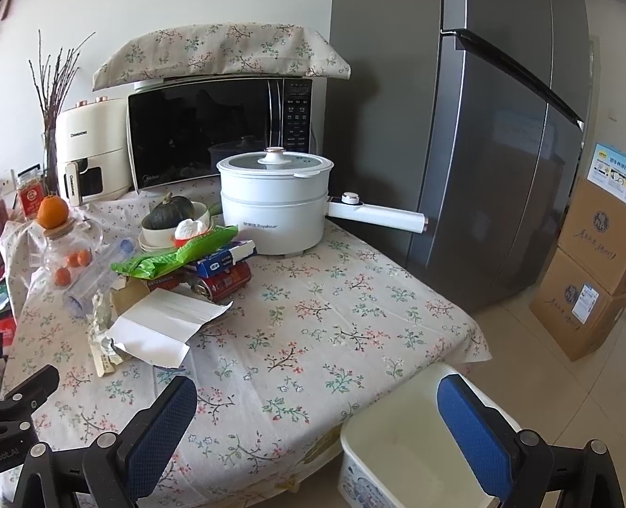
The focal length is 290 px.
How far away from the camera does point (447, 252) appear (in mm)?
650

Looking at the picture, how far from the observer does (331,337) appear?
0.393 m

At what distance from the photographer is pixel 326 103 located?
37.90 inches

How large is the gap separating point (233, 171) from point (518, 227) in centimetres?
83.8

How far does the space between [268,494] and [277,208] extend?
0.467 meters

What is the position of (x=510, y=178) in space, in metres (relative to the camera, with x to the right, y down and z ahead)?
(0.527, -0.226, 0.633)

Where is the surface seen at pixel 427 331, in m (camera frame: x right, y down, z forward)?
(0.176, 0.115, 0.405)

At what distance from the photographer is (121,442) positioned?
0.188 feet

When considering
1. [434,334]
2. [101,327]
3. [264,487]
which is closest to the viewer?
[264,487]

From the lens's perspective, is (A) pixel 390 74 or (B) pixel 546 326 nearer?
(A) pixel 390 74

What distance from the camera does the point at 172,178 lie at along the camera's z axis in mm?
635

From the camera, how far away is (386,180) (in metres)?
0.738

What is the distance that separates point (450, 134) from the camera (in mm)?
506

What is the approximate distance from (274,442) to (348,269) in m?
0.365

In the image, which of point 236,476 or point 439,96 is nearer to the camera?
point 236,476

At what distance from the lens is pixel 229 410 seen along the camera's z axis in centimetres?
28.1

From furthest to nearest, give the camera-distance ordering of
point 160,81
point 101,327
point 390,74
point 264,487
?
point 390,74 → point 160,81 → point 101,327 → point 264,487

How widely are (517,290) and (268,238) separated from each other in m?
1.061

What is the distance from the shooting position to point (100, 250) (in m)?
0.576

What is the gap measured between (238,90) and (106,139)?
1.225ft

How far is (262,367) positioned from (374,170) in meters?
0.625

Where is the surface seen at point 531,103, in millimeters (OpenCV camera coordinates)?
(574, -436, 534)
